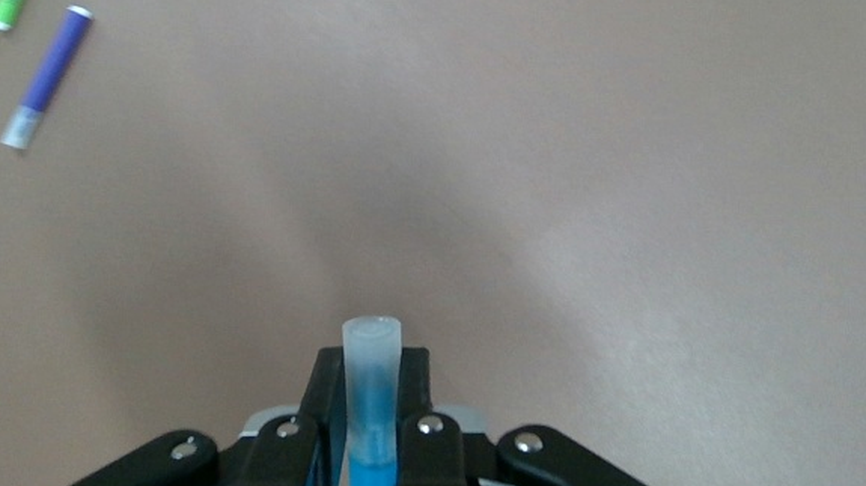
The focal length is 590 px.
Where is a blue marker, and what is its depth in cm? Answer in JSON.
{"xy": [79, 18], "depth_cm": 50.3}
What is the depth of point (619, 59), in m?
0.394
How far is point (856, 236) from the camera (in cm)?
33.6
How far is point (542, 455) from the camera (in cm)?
10.5
